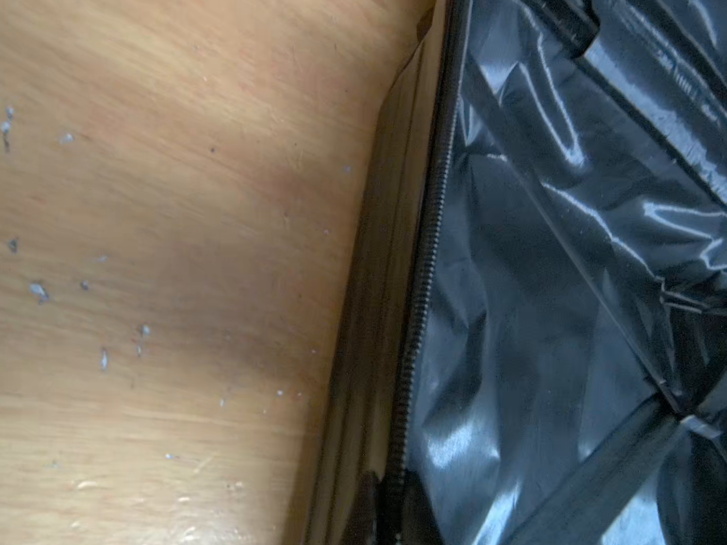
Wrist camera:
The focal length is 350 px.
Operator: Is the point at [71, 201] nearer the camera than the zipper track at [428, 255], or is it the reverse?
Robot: the zipper track at [428, 255]
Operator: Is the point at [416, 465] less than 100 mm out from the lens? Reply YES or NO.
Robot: NO
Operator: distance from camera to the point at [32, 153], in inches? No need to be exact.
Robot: 6 in
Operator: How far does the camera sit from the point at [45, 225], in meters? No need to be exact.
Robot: 0.15 m
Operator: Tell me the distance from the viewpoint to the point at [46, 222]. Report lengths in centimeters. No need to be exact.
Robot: 15 cm
